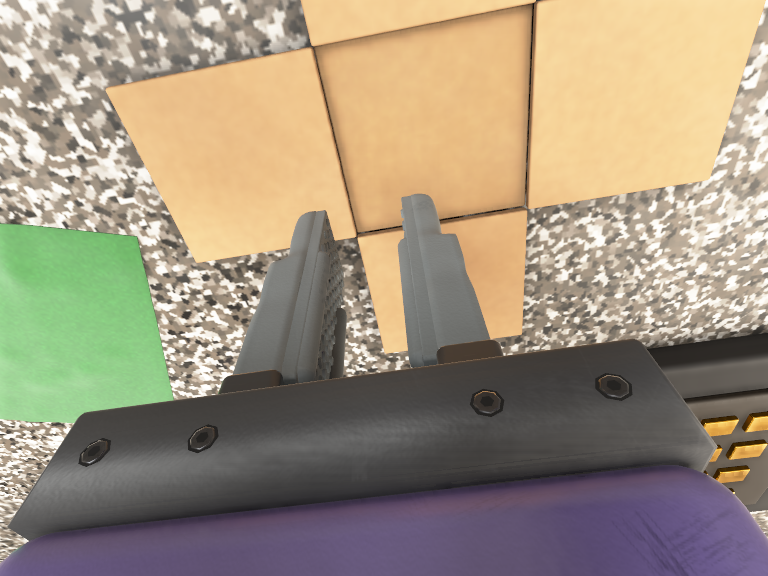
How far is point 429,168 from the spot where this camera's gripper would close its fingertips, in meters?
0.052

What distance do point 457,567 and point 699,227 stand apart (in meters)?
0.234

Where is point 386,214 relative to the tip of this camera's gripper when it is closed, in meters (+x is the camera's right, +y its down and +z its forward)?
(0.006, -0.016, 0.044)

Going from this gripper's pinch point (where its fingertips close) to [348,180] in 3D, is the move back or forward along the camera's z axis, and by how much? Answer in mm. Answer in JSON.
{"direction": "forward", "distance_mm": 34}

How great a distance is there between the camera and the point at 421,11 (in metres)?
0.146

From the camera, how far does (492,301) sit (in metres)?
0.225

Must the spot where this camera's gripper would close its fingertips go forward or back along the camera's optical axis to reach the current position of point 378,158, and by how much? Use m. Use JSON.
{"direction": "forward", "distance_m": 0.028}

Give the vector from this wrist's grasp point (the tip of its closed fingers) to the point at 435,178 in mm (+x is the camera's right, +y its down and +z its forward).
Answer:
(28, -30, 34)

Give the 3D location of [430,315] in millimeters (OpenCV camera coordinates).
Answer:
(10, 6, 93)

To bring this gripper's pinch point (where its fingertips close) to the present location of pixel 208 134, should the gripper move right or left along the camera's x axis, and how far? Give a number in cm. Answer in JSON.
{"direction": "left", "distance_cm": 6.5}

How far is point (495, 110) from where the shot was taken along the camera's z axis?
0.558ft

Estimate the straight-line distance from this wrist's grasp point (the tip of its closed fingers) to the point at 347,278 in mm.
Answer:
76

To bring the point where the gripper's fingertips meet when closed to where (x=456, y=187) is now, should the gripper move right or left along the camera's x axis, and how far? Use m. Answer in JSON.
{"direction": "right", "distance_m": 0.037}

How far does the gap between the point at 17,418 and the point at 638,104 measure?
1.323 feet

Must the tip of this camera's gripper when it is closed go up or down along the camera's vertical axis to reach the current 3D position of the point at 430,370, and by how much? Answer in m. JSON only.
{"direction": "down", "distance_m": 0.032}

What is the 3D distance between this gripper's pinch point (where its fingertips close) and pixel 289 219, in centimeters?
5.7

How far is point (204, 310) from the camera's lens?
236mm

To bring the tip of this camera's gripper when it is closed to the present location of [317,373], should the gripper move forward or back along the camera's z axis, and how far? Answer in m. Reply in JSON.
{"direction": "back", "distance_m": 0.052}

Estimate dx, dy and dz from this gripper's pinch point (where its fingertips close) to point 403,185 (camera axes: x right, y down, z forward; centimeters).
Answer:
(1.4, -2.7, 3.6)

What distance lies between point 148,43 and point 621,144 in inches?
7.52
